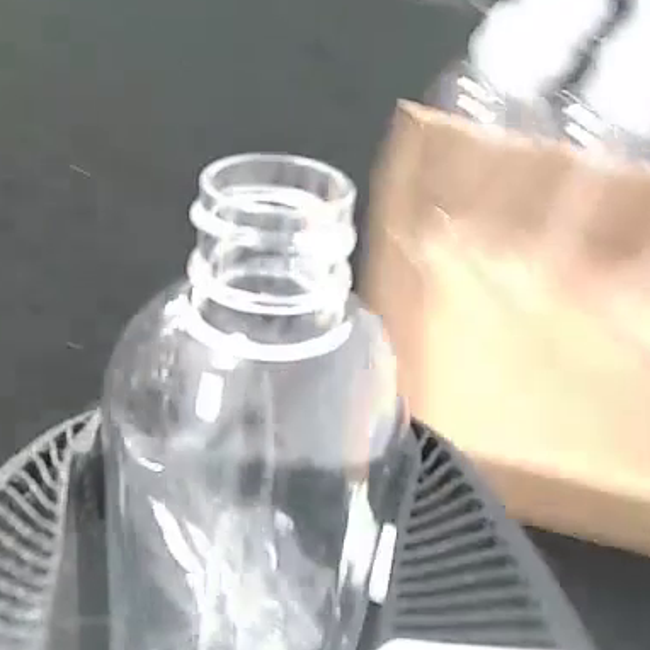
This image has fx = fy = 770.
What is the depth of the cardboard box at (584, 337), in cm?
33.0
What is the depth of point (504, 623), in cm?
8.4
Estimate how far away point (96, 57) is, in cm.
41.1
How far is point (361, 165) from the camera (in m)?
0.38
